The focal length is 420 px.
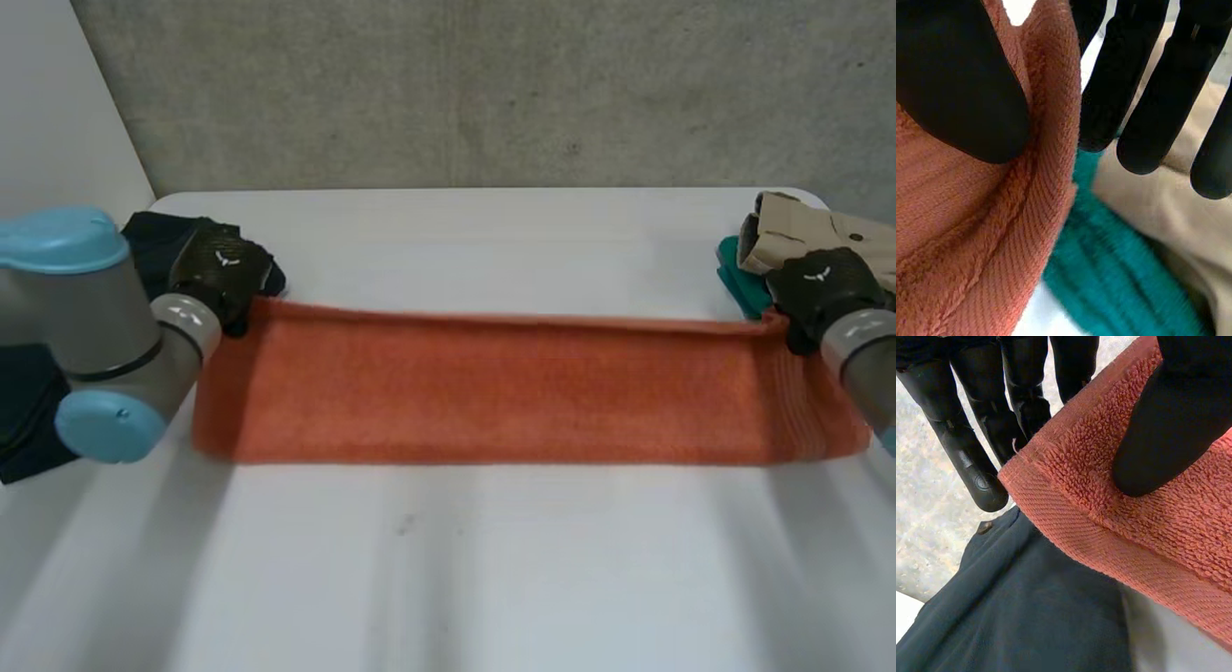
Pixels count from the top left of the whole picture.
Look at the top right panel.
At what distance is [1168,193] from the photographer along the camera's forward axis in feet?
0.617

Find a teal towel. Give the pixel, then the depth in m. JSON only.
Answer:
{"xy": [1134, 315], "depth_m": 0.198}

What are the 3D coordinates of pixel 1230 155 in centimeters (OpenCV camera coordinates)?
(4.8, -0.4, 11.8)

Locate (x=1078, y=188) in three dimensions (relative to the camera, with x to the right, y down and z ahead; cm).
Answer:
(0.7, 1.0, 20.1)

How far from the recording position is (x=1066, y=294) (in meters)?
0.207

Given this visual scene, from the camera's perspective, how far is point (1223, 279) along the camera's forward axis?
17.6 centimetres

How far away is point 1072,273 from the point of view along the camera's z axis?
0.203 meters

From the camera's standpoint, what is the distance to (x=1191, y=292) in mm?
196

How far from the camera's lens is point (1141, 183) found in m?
0.195

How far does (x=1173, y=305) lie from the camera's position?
195mm

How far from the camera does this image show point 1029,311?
0.643 feet
